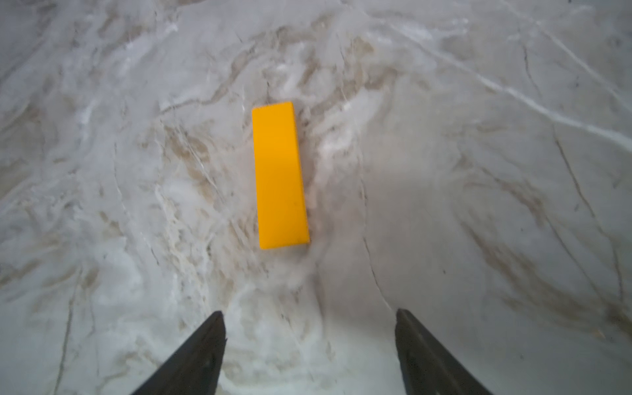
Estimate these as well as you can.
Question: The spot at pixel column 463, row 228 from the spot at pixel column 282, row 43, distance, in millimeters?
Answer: Approx. 186 mm.

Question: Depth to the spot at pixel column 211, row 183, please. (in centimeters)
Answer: Approx. 16.0 cm.

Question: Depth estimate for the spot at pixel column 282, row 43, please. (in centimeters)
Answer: Approx. 18.4 cm.

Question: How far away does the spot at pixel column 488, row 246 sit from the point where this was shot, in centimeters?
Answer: Approx. 13.2 cm.

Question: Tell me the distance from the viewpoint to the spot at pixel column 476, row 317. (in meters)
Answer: Approx. 0.124 m.

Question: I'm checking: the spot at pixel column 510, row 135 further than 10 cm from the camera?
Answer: Yes.

